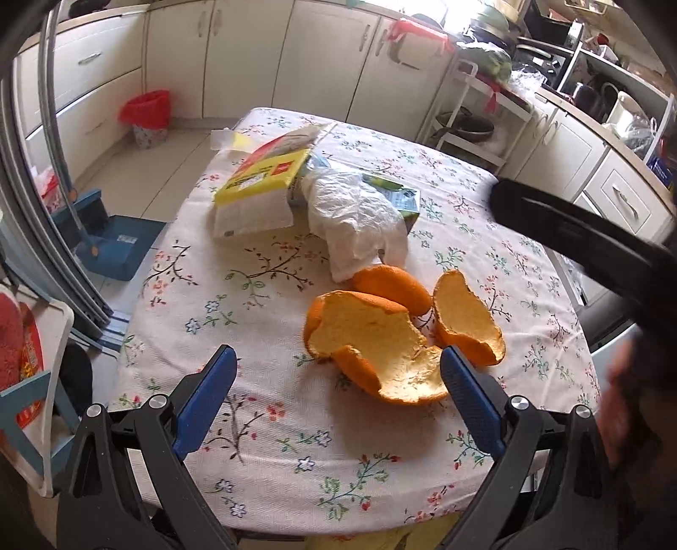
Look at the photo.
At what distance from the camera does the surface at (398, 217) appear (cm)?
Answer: Around 19.7cm.
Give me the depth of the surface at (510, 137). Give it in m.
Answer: Looks like 0.881m.
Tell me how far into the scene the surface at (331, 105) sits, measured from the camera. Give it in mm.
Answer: 1024mm, roughly.
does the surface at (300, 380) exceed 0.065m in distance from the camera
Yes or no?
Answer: yes
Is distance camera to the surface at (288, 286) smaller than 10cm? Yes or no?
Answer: no
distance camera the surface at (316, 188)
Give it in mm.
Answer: I'd say 182mm.
